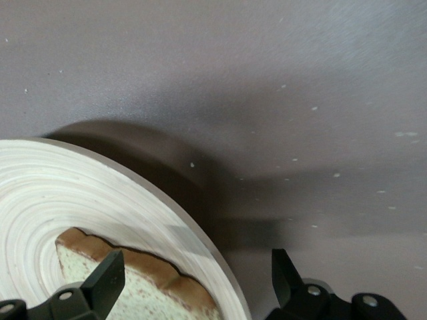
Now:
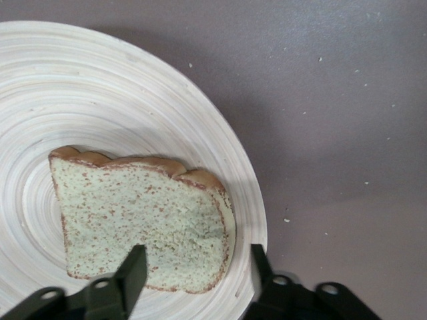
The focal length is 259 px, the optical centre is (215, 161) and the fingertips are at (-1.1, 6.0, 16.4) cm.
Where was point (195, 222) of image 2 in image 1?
out of view
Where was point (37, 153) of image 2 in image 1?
[50, 229]
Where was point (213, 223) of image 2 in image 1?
out of view
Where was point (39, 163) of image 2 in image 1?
[52, 236]
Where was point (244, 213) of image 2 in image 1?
out of view
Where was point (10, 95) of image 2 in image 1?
[25, 184]
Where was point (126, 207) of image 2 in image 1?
[120, 300]
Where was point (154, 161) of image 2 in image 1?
[146, 265]
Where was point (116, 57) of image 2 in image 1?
[108, 176]
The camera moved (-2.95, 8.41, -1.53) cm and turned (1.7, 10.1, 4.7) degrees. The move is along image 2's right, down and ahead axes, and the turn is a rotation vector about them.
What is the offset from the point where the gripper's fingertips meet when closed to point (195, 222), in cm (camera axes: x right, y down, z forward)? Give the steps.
Same point in image 1: out of view, so can't triangulate
Depth by eye ~ 18.4 cm
Right of the camera = (x - centre x) * depth / focal length = (195 - 215) * 18.4 / 259 = -1.4 cm
Down from the camera = (y - centre y) * depth / focal length = (222 - 161) * 18.4 / 259 = 4.3 cm
From the fingertips = (right, down, depth) - fingertips = (-1.4, 4.3, 18.4) - (-1.1, 6.0, 16.4) = (-0.3, -1.7, 2.0) cm
Would closing now pinch that exact spot? no
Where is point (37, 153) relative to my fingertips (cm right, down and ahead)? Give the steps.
Same point in image 1: (50, 229)
Lens distortion: small
Without the rotation = (50, 229) rotated by (-1.7, -10.1, -4.7) degrees = (-17, 265)
Parallax in y = 265 - 153 = 112 px
Pixels from centre = 265 - 161 = 104 px
Depth = (focal length * move down - pixels from centre * move ahead) / parallax = (259 * 8.41 - 104 * (-1.53)) / 112 = (2178.19 - (-159.12)) / 112 = 2337.31 / 112 = 20.9 cm
Right of the camera = (x - centre x) * depth / focal length = (37 - 215) * 20.9 / 259 = -14.4 cm
Down from the camera = (y - centre y) * depth / focal length = (153 - 161) * 20.9 / 259 = -0.6 cm
From the fingertips = (right, down, depth) - fingertips = (-14.4, -0.6, 20.9) - (-1.1, 6.0, 16.4) = (-13.3, -6.6, 4.5) cm
Would closing now pinch that exact spot? no
